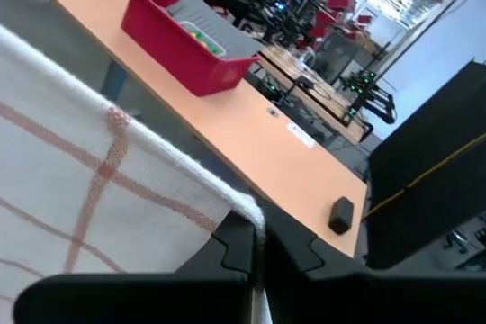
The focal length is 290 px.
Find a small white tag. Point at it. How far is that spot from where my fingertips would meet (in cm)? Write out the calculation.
Where the fingertips would meet: at (257, 212), depth ≈ 10.9 cm
Small white tag: at (293, 127), depth ≈ 178.0 cm
Ahead = object depth - fingertip depth = 178.0 - 10.9 = 167.1 cm
Right of the fingertips ≈ 38.3 cm
Down from the fingertips ≈ -23.6 cm
Straight-line distance = √(ahead² + right² + down²) = √(167.1² + 38.3² + (-23.6)²) = 173.0 cm
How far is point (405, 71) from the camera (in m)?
3.824
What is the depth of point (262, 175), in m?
1.224
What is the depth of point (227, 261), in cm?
6.1
